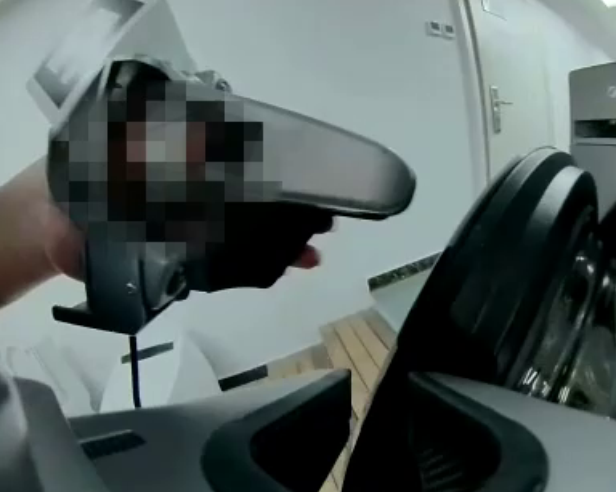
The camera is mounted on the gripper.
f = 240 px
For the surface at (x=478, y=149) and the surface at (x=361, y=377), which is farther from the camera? surface at (x=478, y=149)
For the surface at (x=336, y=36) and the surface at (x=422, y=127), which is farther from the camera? surface at (x=422, y=127)
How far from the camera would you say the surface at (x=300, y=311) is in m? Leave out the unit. 1.30
